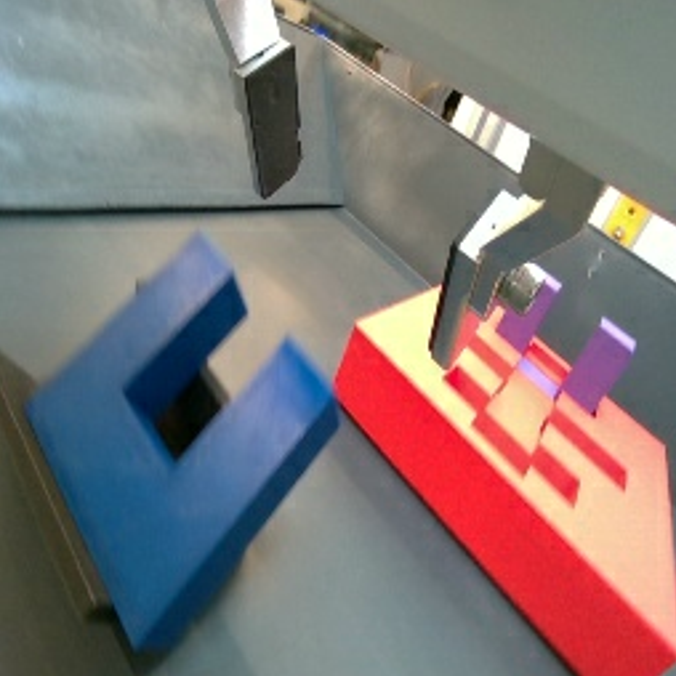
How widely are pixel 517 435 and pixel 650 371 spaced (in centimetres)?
24.6

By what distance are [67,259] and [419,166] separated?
1.436ft

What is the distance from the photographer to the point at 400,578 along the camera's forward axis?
24.5 centimetres

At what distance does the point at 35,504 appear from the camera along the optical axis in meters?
0.152

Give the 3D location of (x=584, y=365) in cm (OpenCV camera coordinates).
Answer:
(21.8, 1.9, 36.9)

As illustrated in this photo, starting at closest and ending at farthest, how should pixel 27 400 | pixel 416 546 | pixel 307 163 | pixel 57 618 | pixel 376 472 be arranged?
1. pixel 57 618
2. pixel 27 400
3. pixel 416 546
4. pixel 376 472
5. pixel 307 163

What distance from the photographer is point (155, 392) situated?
194mm

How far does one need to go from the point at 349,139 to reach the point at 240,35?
0.525 meters

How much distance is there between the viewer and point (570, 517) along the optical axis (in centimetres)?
25.4

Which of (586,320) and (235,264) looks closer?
(235,264)

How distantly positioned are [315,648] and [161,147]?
36.7 cm

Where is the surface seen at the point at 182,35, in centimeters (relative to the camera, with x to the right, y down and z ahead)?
(-16.9, -24.7, 44.5)

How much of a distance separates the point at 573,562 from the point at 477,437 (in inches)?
2.87

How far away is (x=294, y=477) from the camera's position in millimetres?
176

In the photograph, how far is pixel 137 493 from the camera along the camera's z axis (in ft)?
0.526

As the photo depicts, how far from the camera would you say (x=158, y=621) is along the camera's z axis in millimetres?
145

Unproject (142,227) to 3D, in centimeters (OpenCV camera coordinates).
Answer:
(-17.8, -7.6, 37.4)

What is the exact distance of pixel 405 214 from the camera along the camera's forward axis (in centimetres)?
59.4

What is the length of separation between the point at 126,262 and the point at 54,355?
102mm

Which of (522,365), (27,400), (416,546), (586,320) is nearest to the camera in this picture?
(27,400)

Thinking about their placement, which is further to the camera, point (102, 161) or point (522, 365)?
point (522, 365)

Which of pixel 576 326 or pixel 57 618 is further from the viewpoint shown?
pixel 576 326

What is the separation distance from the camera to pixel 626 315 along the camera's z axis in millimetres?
460
